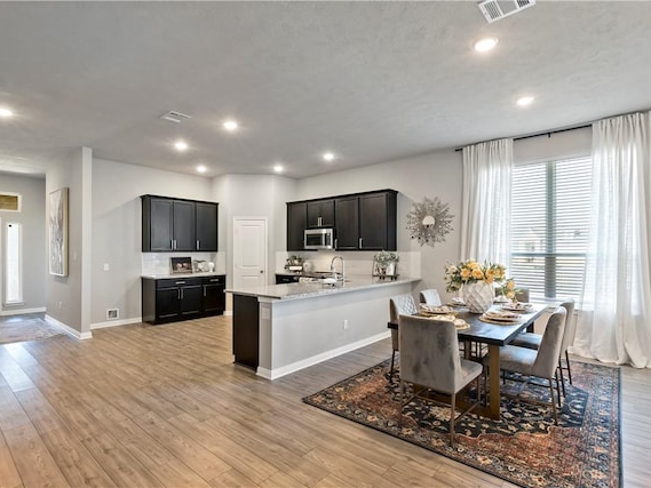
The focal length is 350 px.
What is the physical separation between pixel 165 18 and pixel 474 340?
3210mm

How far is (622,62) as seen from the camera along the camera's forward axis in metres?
2.96

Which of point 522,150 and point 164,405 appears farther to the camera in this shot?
point 522,150

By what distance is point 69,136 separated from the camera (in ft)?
16.7

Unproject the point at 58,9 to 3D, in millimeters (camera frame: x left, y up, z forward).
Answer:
(1765, 1555, 2382)

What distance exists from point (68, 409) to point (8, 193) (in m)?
6.81

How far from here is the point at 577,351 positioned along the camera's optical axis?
4.50m

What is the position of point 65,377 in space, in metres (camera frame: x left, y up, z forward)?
(2.81, -1.45, 3.89)

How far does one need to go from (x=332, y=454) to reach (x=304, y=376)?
4.90 ft

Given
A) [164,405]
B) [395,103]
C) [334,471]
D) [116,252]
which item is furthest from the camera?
[116,252]

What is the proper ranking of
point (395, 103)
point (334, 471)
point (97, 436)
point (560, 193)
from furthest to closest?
point (560, 193) > point (395, 103) > point (97, 436) > point (334, 471)

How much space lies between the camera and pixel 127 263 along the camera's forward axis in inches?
266

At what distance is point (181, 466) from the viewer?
2.28m

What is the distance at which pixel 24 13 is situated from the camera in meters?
2.43

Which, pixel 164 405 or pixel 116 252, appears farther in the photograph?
pixel 116 252

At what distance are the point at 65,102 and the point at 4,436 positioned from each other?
10.6ft

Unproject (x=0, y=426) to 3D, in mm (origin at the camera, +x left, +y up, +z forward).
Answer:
(2547, -1438, 2832)

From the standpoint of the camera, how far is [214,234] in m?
7.71

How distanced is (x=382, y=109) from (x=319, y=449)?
3477 mm

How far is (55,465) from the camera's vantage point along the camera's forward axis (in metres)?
2.32

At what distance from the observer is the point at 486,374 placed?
3.41 metres

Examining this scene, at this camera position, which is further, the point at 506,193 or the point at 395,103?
the point at 506,193

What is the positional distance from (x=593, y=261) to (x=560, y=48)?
2.83 metres
